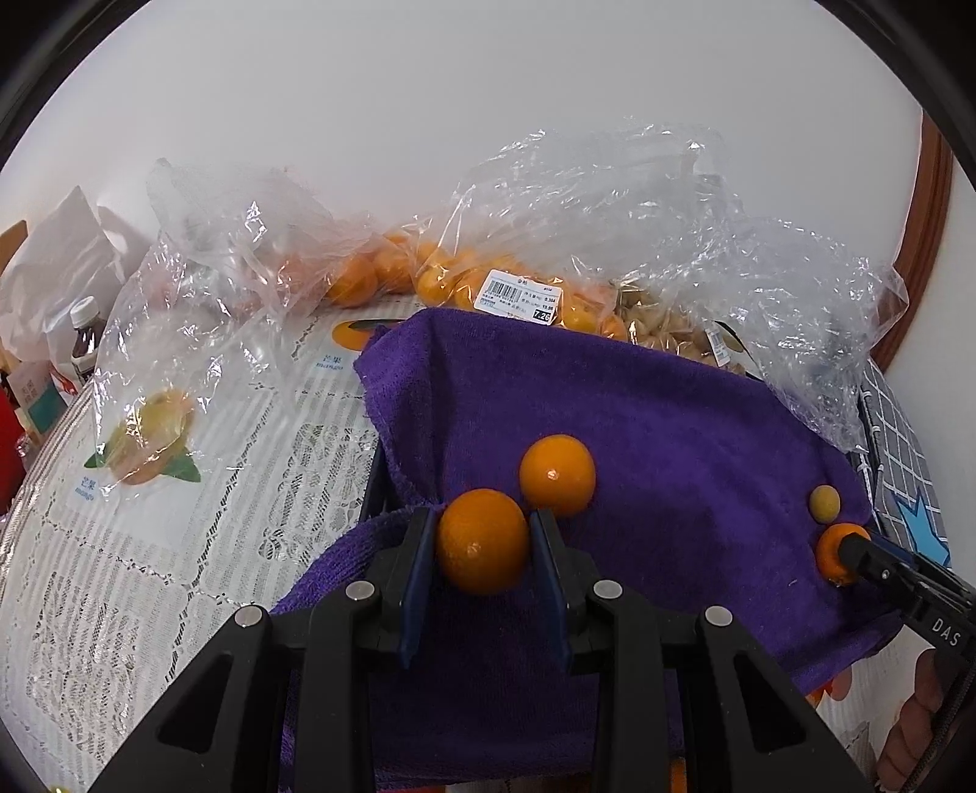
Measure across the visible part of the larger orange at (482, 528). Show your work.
True span ≈ 3.4 cm
Edges: (482, 488), (482, 595)
Span in the image = 595 − 488 = 107 px
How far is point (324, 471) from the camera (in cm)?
16.1
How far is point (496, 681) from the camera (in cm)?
10.6
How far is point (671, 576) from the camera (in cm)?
14.6
